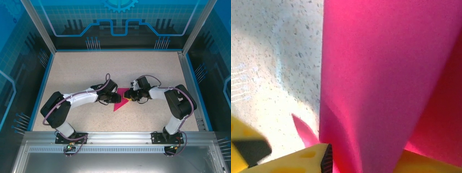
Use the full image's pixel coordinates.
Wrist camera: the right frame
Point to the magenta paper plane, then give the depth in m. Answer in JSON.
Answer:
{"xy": [393, 49], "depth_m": 0.085}

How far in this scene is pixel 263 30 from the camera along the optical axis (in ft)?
0.704

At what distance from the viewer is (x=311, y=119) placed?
7.09 inches

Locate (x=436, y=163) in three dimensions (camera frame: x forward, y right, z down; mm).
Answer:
(70, 29, 25)

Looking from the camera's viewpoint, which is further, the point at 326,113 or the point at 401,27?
the point at 326,113

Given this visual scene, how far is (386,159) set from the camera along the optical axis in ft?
0.244

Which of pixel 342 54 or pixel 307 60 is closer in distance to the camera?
pixel 342 54

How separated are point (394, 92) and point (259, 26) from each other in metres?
0.184

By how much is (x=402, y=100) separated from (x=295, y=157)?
4.4cm

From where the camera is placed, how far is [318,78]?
153mm

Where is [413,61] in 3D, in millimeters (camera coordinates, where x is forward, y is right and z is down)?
(79, 25, -9)

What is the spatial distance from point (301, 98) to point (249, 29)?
124mm

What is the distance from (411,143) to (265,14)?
0.567ft

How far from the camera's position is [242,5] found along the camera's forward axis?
0.810ft

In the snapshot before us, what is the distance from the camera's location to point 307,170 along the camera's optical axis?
2.67 inches

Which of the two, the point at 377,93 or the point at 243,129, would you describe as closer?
the point at 377,93

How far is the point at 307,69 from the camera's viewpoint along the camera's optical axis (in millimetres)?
163

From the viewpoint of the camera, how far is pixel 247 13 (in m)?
0.240
